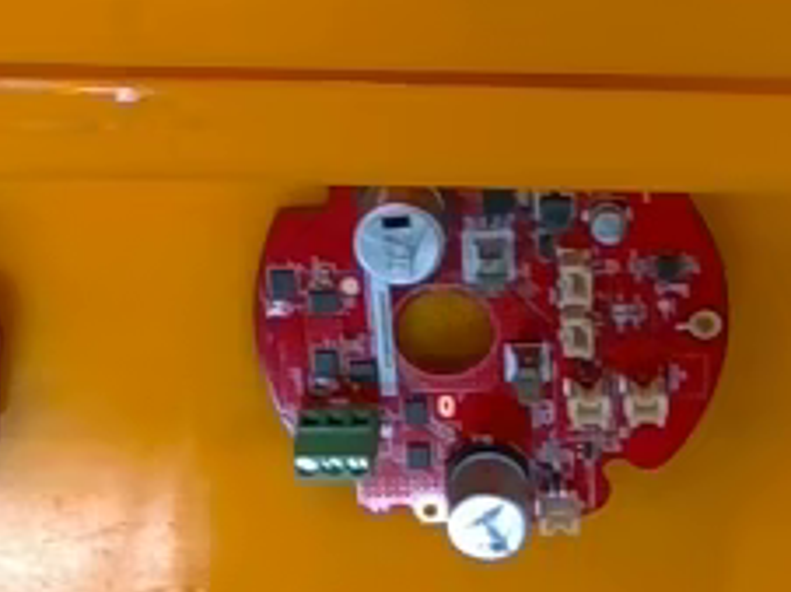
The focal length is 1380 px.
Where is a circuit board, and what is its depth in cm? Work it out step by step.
Location: (568, 334)
Opposite edges: (259, 355), (718, 363)
Size in the image = √((718 - 259)² + (363 - 355)²) = 459 px
Real size ≈ 8.9 cm
Distance from the camera = focal length · real size / size in the image = 1380 · 8.9 / 459 = 26.8 cm
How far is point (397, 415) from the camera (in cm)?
27.7
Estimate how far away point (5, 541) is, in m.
0.291
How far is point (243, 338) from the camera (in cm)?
27.5
